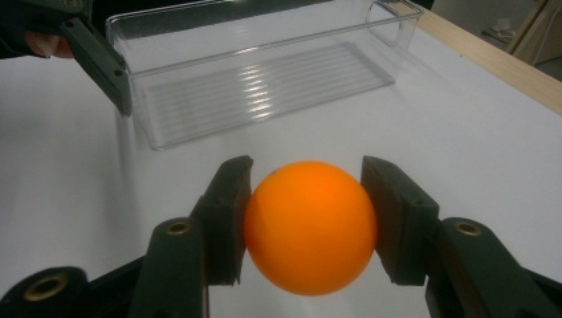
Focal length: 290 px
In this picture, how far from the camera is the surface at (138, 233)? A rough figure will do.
19 cm

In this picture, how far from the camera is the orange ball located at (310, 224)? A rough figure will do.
6 cm

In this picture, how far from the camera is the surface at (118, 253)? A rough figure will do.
19 cm

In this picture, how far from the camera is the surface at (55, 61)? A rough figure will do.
33 cm

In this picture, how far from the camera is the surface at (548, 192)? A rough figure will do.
22 cm

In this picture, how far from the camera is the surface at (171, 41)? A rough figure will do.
27 cm

